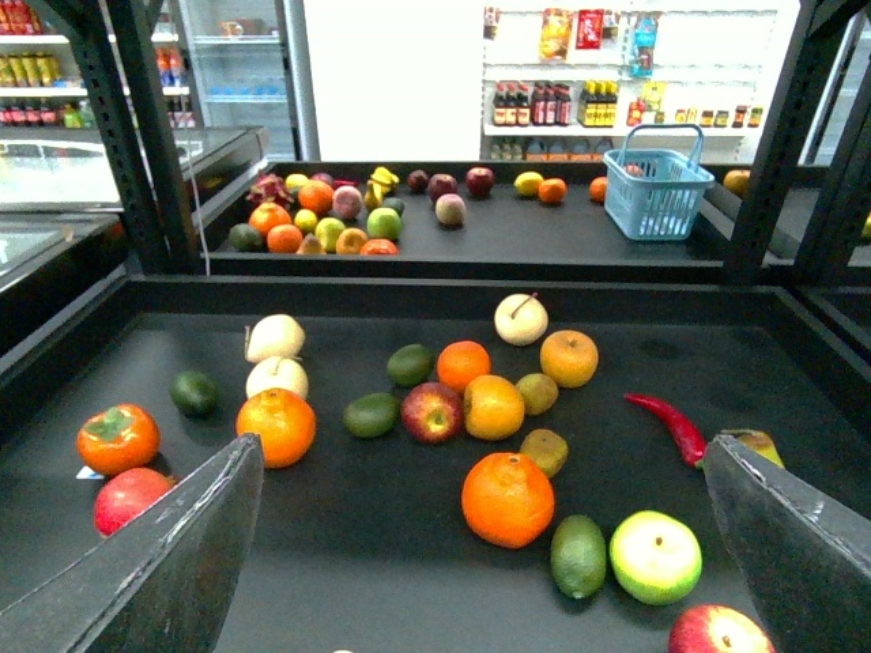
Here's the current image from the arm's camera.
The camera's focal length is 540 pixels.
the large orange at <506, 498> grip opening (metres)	0.095
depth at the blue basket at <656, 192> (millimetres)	1256
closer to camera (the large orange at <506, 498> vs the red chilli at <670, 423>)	large orange
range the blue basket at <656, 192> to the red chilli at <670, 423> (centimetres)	73.1
